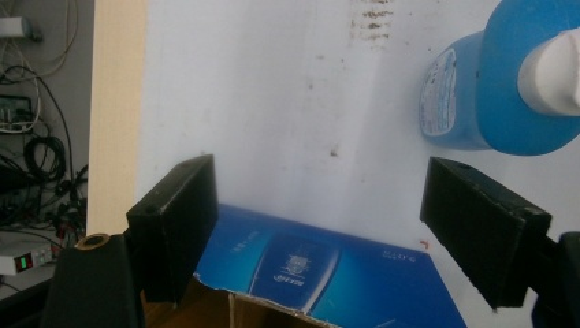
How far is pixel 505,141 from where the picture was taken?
5.7 inches
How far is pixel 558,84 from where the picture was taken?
4.3 inches
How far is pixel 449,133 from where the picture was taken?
8.1 inches
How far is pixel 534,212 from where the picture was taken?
2.6 inches
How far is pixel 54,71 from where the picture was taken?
47.3 inches
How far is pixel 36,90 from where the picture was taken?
48.4 inches
